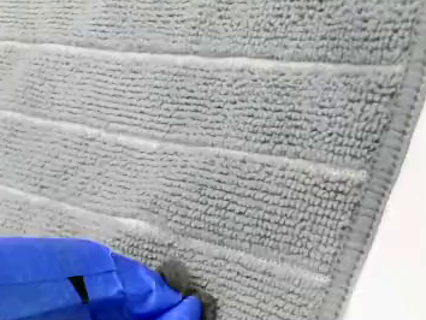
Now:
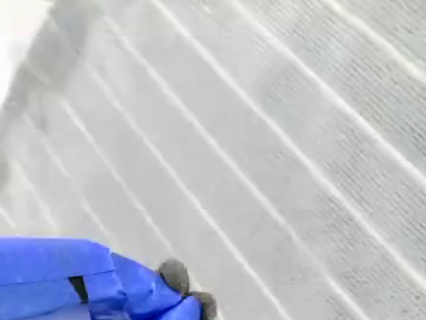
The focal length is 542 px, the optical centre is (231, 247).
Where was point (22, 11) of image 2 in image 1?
out of view
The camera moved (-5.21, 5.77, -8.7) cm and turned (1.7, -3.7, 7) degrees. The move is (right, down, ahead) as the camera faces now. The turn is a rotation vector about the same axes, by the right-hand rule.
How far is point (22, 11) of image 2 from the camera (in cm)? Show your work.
Same point in image 1: out of view, so can't triangulate
Estimated depth ~ 28.2 cm
